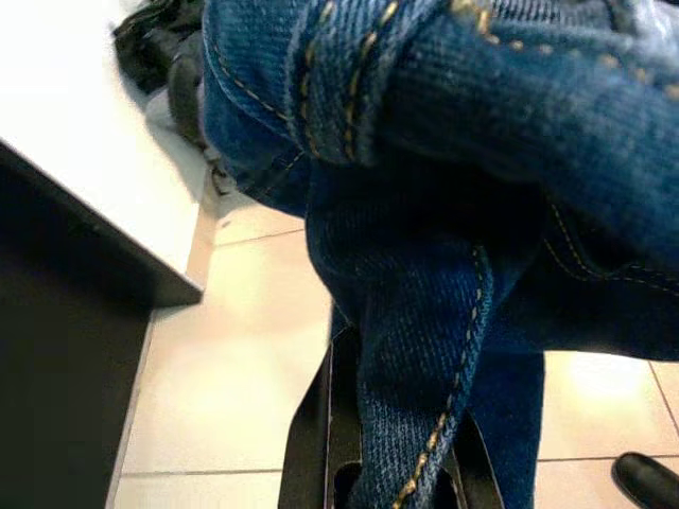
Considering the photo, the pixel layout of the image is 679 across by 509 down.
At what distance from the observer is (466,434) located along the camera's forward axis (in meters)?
0.07

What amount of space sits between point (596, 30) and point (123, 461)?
43.01 inches

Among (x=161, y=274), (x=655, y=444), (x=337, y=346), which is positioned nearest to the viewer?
(x=337, y=346)

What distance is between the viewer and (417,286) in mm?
64

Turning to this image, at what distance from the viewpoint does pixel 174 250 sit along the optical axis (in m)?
1.02

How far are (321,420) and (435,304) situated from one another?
1.07 inches

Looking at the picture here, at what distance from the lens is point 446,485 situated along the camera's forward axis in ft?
0.20

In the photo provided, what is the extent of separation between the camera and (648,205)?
0.190 ft

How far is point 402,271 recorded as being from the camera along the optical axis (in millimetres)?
67

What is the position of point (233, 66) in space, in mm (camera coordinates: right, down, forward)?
(-19, -32, 74)

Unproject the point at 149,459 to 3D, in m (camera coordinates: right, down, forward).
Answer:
(-0.405, 0.431, 0.900)

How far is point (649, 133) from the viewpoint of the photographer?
5.6cm

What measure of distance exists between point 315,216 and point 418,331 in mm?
31

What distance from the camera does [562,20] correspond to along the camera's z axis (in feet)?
0.20

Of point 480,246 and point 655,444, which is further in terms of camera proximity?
point 655,444

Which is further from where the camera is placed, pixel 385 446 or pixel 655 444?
pixel 655 444

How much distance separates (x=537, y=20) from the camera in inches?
2.43

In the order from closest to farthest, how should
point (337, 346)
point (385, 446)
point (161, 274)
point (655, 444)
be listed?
1. point (385, 446)
2. point (337, 346)
3. point (655, 444)
4. point (161, 274)

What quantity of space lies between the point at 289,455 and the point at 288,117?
54 millimetres

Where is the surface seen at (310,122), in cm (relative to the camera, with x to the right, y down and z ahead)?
(-0.5, -2.0, 6.5)

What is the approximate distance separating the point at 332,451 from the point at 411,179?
0.143 feet

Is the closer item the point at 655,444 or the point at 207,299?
the point at 655,444

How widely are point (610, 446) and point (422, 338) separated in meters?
0.81
